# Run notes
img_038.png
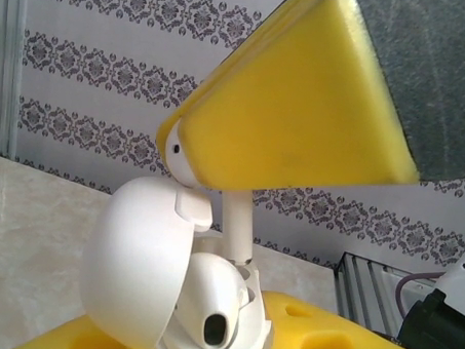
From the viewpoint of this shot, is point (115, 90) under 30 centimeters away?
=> No.
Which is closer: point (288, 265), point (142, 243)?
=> Point (142, 243) is in front.
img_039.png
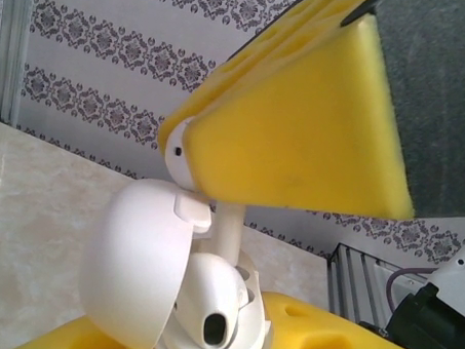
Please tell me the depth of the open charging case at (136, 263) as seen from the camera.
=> It's 6.0 centimeters away.
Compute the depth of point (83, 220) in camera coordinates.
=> Somewhere near 57.5 centimeters.
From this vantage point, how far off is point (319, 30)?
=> Somewhere near 7.4 centimeters.
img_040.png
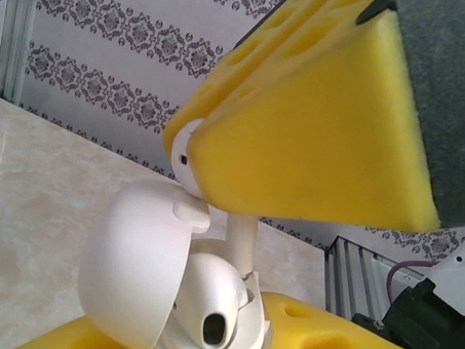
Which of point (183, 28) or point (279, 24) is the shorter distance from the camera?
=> Point (279, 24).
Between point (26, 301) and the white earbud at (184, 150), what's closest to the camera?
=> It's the white earbud at (184, 150).
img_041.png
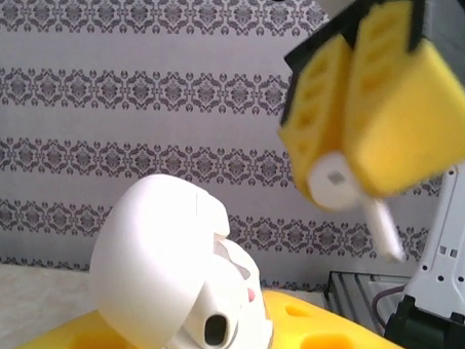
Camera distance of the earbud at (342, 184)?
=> It's about 11.1 centimeters away.
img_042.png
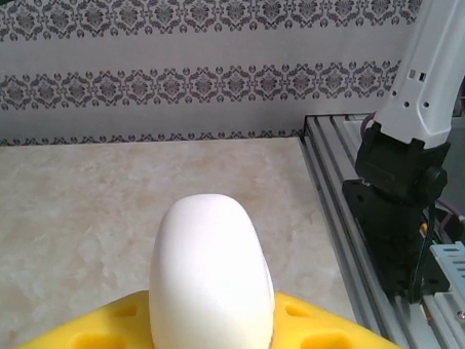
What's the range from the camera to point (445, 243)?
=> The depth is 52.0 centimeters.
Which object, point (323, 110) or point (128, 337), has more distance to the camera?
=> Point (323, 110) is further.
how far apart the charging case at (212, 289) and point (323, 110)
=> 75.1 centimeters
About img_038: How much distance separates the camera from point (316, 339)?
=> Looks like 8.3 centimeters.
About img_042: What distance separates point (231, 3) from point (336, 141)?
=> It's about 29.2 centimeters.
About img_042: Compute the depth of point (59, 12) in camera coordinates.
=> I'd say 65.3 centimeters.
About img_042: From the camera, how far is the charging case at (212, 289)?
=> I'd estimate 6.1 centimeters.
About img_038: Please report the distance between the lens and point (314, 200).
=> Looks like 75.7 centimeters.
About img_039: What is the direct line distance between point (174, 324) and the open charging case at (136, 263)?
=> 1.3 centimeters
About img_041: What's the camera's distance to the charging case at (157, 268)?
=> Roughly 6.0 centimeters.
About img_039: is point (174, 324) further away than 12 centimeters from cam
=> No.
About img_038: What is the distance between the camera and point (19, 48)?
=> That's 74.7 centimeters.
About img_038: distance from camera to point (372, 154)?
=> Approximately 6.9 centimeters.
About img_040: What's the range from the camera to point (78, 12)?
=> Roughly 72.9 centimeters from the viewpoint.
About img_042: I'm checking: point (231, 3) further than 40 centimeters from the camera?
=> Yes.
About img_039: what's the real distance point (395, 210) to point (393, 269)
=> Straight line: 76.9 centimeters.
